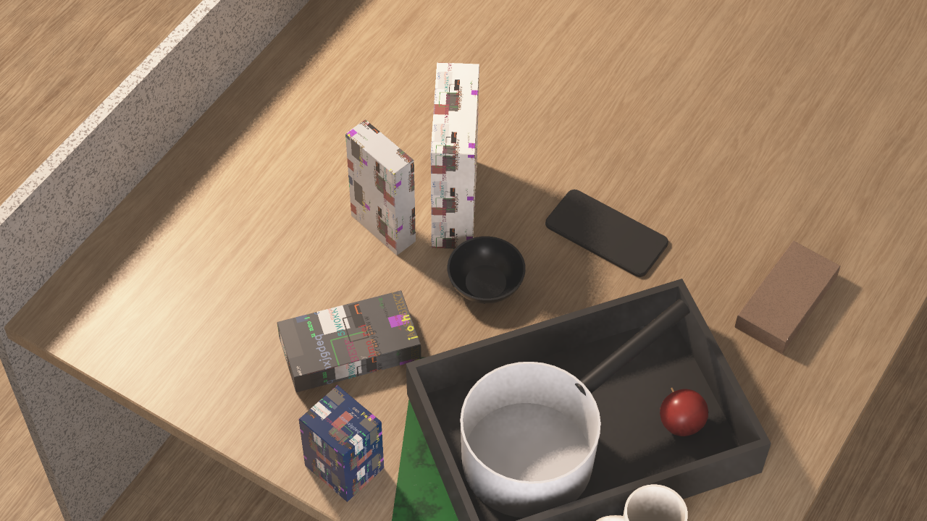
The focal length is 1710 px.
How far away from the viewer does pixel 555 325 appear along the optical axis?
2182 millimetres

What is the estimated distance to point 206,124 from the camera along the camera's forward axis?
8.080 feet

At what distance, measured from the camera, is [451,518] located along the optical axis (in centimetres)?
210.3

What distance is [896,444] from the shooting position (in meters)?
2.885

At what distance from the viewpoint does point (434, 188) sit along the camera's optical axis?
2.230 m

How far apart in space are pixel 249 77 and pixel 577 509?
870mm

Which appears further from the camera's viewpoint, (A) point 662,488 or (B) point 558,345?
(B) point 558,345

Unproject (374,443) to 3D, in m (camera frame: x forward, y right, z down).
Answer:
(2.072, -0.107, 0.222)

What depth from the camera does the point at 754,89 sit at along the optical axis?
251.2cm

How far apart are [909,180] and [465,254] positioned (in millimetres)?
646

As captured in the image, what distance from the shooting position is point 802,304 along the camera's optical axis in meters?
2.256

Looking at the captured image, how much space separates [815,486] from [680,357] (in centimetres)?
24.3

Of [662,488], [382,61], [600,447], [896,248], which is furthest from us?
[382,61]

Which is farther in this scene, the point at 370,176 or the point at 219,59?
the point at 219,59

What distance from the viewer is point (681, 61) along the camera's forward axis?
254.2 centimetres

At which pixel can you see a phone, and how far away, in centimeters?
(607, 233), 234.7 centimeters

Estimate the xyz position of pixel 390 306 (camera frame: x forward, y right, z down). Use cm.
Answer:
(223.8, -9.5, 6.0)

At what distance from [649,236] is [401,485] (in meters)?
0.506

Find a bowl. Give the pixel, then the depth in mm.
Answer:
[486, 269], 2315 mm
